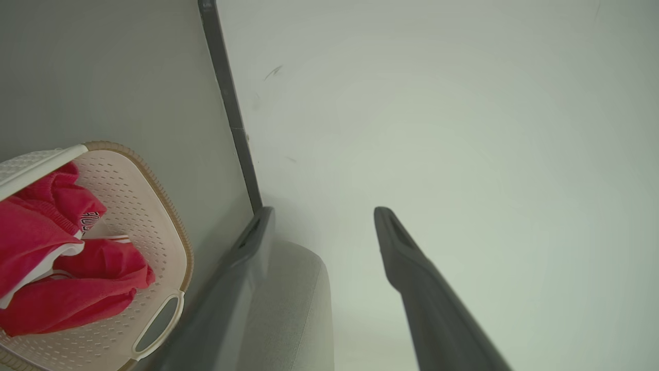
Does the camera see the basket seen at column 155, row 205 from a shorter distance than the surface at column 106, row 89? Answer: yes
